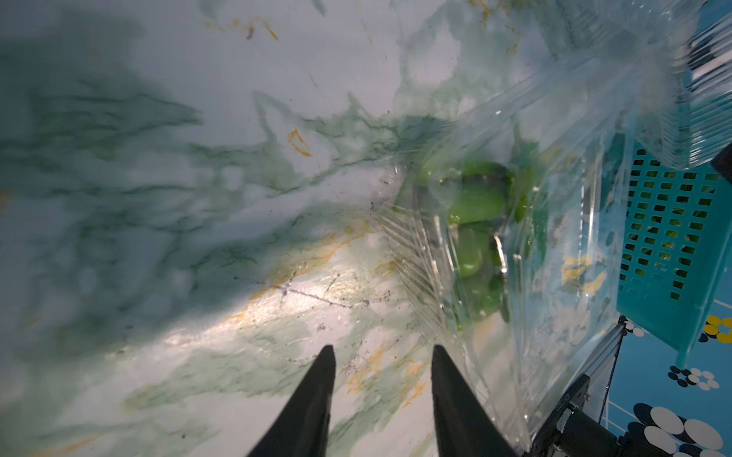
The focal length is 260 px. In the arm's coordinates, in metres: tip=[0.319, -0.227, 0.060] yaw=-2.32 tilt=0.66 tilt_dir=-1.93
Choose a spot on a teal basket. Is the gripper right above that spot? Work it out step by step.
Teal basket: at (679, 203)
Going straight down, the gripper lands at: (324, 299)
Error right in the image ≈ 0.330 m
Error up in the image ≈ 0.021 m
Image right, in the arm's axes = (cos(yaw), sin(yaw)) = (cos(-2.32), sin(-2.32)) = (-0.681, -0.732)
Image up, in the arm's axes = (-sin(yaw), cos(yaw)) = (0.732, -0.681)
Move = error right × image right + error up × image up = 0.330 × (-0.681, -0.732) + 0.021 × (0.732, -0.681) = (-0.209, -0.256) m
New position = tip + move = (0.319, -0.227) + (-0.209, -0.256) = (0.110, -0.483) m
Distance to move = √((-0.209)² + (-0.256)²) = 0.330 m
Lined up (within 0.02 m)? 0.330 ≥ 0.02, so no
